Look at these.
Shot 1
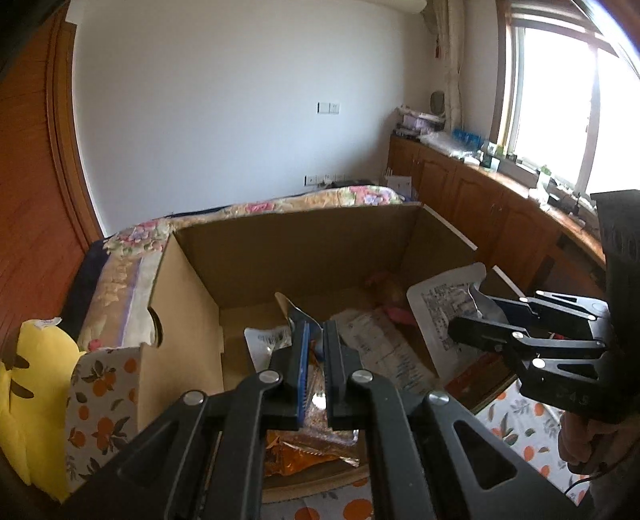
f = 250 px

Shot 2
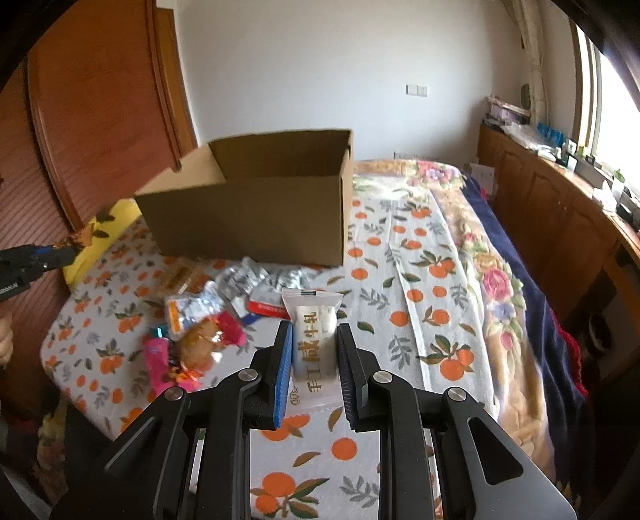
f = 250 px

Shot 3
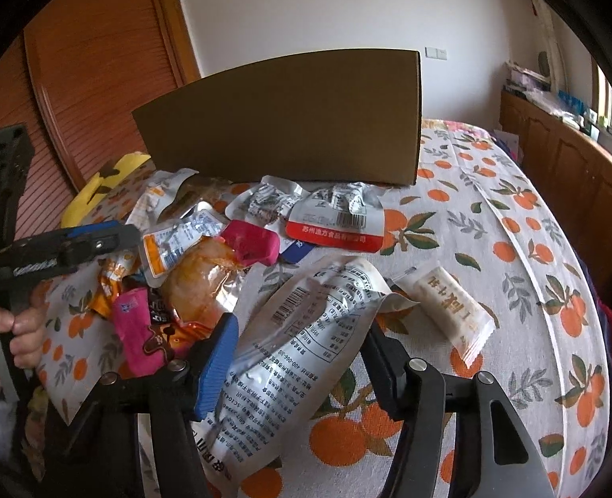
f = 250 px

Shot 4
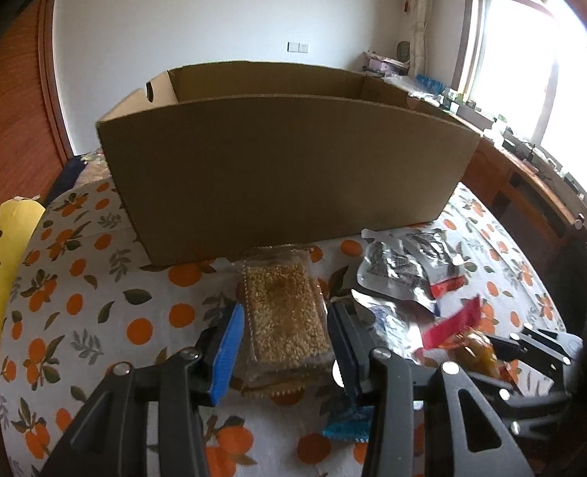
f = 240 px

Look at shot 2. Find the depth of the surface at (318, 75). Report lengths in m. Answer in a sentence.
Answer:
In camera coordinates, the surface at (318, 75) has a depth of 1.504 m.
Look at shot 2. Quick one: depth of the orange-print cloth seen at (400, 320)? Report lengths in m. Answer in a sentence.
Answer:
The orange-print cloth seen at (400, 320) lies at roughly 0.249 m from the camera.
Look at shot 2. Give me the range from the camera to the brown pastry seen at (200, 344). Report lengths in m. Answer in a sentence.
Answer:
The brown pastry seen at (200, 344) lies at roughly 0.211 m from the camera.
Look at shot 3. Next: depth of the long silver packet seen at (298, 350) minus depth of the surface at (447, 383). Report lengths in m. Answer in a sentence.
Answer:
The range offset of the long silver packet seen at (298, 350) beyond the surface at (447, 383) is 0.037 m.
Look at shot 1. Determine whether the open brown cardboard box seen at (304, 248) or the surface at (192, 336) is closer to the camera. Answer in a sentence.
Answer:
Of the open brown cardboard box seen at (304, 248) and the surface at (192, 336), the camera is closer to the surface at (192, 336).
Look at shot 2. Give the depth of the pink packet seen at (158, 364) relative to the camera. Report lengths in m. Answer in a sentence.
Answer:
The depth of the pink packet seen at (158, 364) is 0.194 m.
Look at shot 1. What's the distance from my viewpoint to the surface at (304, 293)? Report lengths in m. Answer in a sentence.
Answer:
Looking through the camera, the surface at (304, 293) is about 0.327 m away.
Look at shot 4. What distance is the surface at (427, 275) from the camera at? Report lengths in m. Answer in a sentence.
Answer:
The distance from the camera to the surface at (427, 275) is 0.171 m.
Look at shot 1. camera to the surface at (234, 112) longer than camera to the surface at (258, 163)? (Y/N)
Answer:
N
